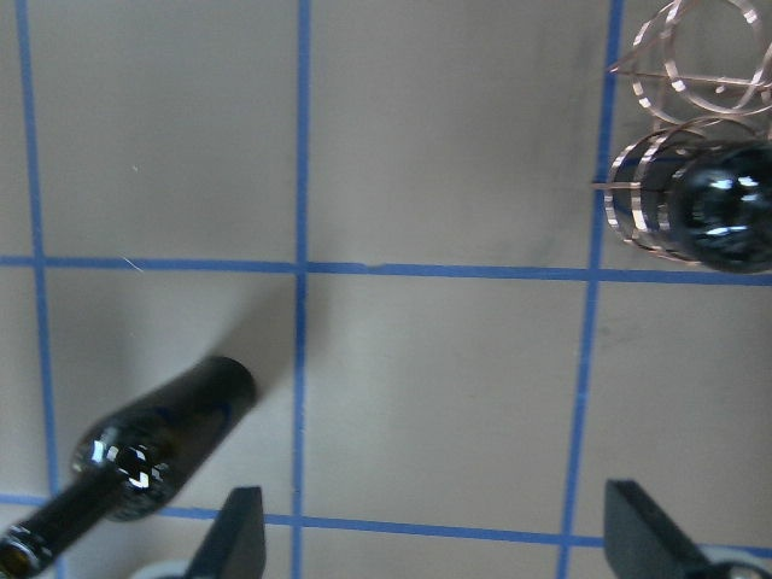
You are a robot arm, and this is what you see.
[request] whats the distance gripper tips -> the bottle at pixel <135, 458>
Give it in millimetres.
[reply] 249 mm.
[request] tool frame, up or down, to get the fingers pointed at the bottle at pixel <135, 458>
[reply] Down.
